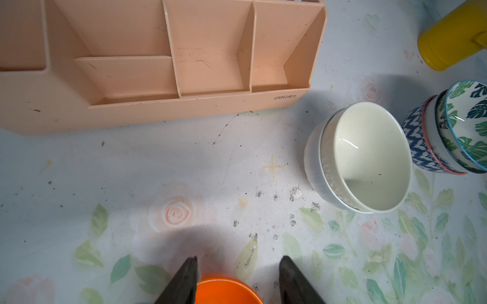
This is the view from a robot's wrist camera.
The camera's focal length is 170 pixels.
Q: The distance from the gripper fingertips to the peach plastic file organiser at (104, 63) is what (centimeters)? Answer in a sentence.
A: From the end effector fingertips to the peach plastic file organiser at (104, 63) it is 18.1 cm.
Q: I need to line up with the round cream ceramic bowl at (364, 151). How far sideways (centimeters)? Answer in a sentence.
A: Lining my fingers up with the round cream ceramic bowl at (364, 151) takes a sideways move of 16.4 cm right.
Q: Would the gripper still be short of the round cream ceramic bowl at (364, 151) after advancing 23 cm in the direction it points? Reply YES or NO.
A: NO.
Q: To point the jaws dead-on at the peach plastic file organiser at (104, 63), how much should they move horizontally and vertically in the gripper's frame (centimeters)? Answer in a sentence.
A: To center the peach plastic file organiser at (104, 63) on the tool axis, the gripper moves 11.7 cm left and 9.1 cm up.
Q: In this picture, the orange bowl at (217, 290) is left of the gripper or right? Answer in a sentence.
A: Relative to the gripper, the orange bowl at (217, 290) is on the left.
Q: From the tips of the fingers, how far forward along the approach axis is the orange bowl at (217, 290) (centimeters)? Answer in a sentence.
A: Only counting the approach direction, the orange bowl at (217, 290) is forward of the fingertip plane by 3.0 cm.
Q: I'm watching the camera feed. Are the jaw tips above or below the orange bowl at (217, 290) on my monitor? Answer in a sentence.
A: The jaw tips appear above the orange bowl at (217, 290) in the photo.
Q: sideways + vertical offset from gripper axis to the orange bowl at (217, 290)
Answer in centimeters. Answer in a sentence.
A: The alignment correction needed for the orange bowl at (217, 290) in the end effector's frame is 2.1 cm left and 8.9 cm down.
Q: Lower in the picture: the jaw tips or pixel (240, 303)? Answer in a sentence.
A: Pixel (240, 303) is lower in the picture.
